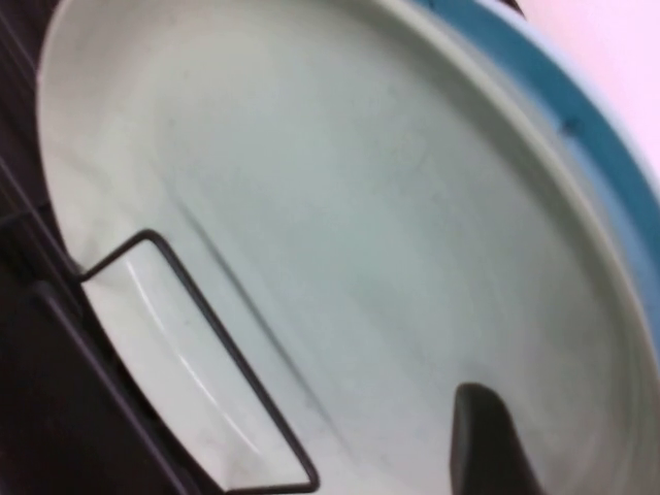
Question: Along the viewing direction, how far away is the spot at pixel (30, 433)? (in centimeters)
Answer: Roughly 24 cm from the viewpoint.

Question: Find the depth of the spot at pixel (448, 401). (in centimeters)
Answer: Approximately 17 cm.

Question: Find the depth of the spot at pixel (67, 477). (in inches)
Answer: Its depth is about 9 in.

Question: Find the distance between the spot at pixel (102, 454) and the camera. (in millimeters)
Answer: About 246 mm.

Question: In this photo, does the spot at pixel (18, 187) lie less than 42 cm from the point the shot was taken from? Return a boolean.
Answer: true

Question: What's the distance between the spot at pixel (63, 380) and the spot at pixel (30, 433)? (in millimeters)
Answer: Around 22 mm.

